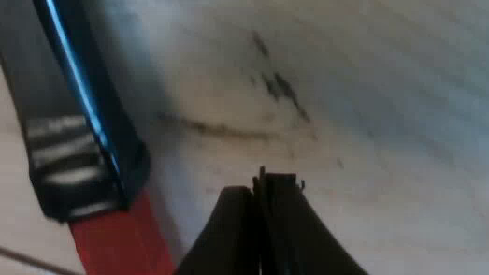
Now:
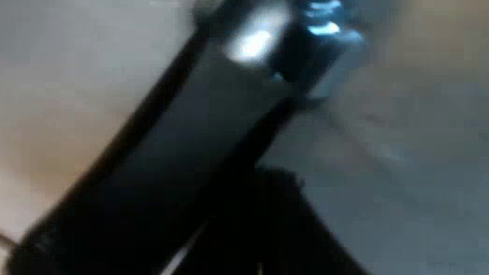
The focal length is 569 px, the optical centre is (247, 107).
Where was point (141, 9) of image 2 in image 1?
out of view
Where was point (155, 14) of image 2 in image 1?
out of view
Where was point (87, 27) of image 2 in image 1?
out of view
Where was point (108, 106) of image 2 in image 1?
out of view
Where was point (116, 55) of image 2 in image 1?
out of view
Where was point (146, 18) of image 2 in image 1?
out of view
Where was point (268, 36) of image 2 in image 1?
out of view
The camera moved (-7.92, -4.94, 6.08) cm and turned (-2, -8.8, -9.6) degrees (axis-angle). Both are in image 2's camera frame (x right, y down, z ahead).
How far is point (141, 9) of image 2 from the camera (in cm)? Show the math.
In image 1: out of view, so can't triangulate
Depth by eye ~ 10.8 cm
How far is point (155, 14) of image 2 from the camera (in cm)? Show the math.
In image 1: out of view, so can't triangulate
Depth by eye ~ 10.8 cm
